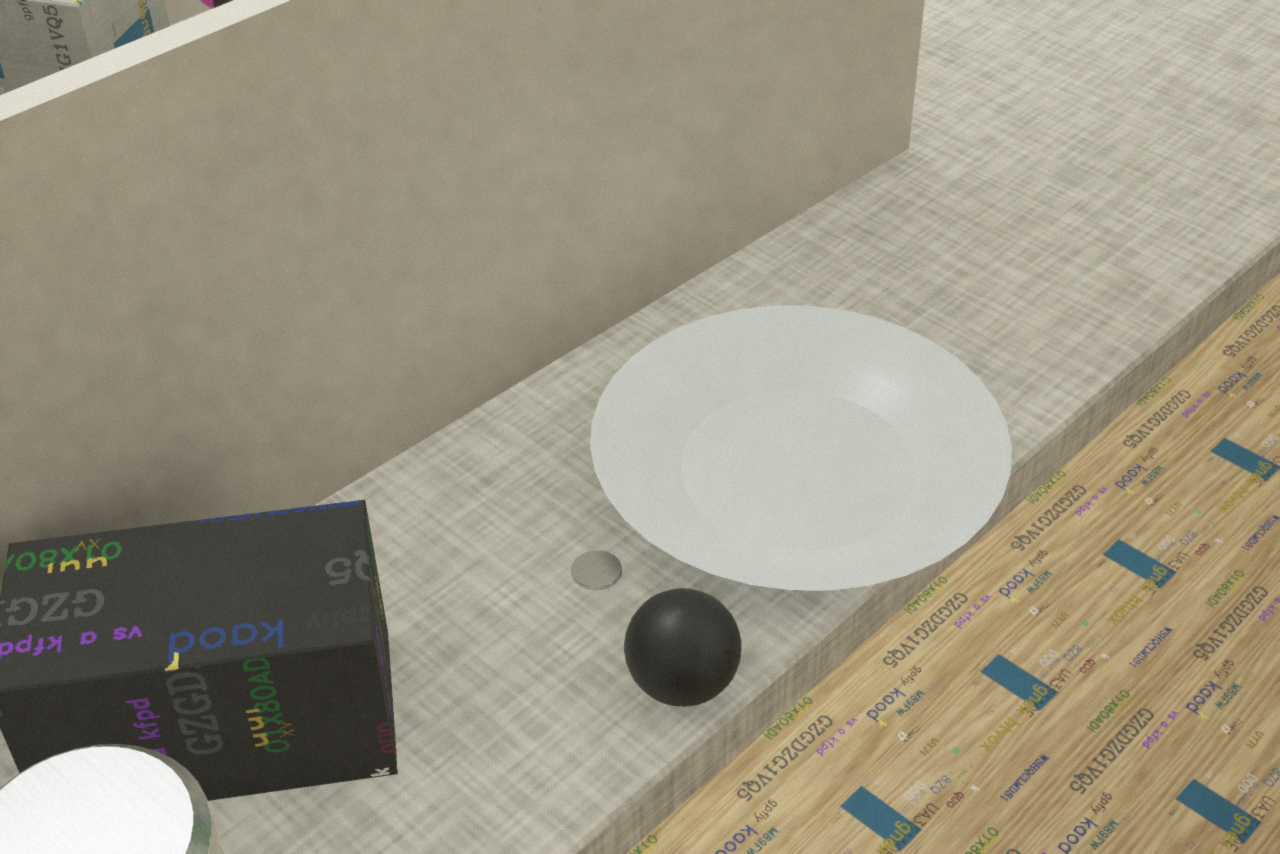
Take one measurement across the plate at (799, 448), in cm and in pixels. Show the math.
Physical size ≈ 17.2 cm
Endpoints: (591, 448), (1011, 448)
Apparent size = 1011 - 591 = 420 px
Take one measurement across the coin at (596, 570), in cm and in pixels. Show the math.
Physical size ≈ 2.0 cm
Endpoints: (571, 570), (621, 570)
Apparent size = 621 - 571 = 50 px
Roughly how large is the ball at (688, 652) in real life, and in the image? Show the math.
Physical size ≈ 4.2 cm
Endpoints: (641, 605), (723, 688)
Apparent size = √((723 - 641)² + (688 - 605)²) = 117 px
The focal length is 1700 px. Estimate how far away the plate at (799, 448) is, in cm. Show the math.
Depth = focal length × physical size / apparent size = 1700 × 17.2 / 420 = 69.6 cm
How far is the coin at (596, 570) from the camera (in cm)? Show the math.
Depth = focal length × physical size / apparent size = 1700 × 2.0 / 50 = 68.0 cm
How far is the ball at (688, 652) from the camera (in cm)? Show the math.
Depth = focal length × physical size / apparent size = 1700 × 4.2 / 117 = 61.0 cm
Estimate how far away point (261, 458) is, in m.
0.670
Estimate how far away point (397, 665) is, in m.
0.641
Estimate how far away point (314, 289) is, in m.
0.645
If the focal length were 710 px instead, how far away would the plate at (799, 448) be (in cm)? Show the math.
Depth = focal length × physical size / apparent size = 710 × 17.2 / 420 = 29.1 cm
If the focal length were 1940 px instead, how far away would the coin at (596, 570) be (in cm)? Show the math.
Depth = focal length × physical size / apparent size = 1940 × 2.0 / 50 = 77.6 cm
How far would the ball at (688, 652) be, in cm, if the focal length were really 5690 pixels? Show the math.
Depth = focal length × physical size / apparent size = 5690 × 4.2 / 117 = 204.3 cm
